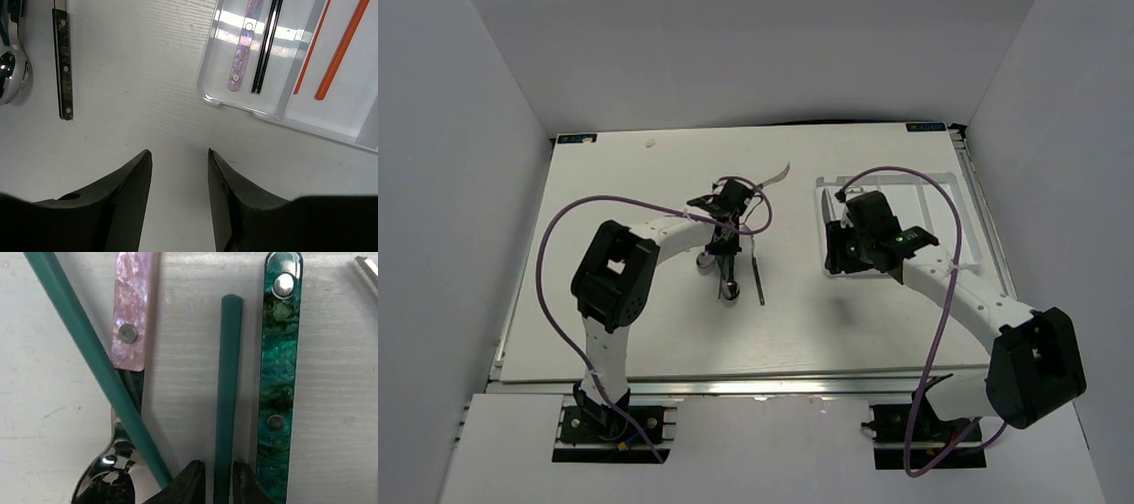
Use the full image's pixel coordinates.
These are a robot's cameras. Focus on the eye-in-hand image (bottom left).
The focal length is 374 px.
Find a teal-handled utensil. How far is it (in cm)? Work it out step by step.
Pixel: (277, 377)
Edges: (260, 375), (295, 376)
Span in the image = √((295 − 260)² + (376 − 375)²) = 35 px
True span ≈ 1.2 cm
Distance = focal length × true span ÷ span in the image = 374 × 1.2 ÷ 35 = 12.8 cm
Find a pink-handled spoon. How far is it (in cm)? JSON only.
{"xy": [137, 282], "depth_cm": 11.8}
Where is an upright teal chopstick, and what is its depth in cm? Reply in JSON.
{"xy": [225, 405], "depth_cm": 13.6}
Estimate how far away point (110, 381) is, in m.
0.13
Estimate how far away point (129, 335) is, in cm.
12.3
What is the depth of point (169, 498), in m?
0.10
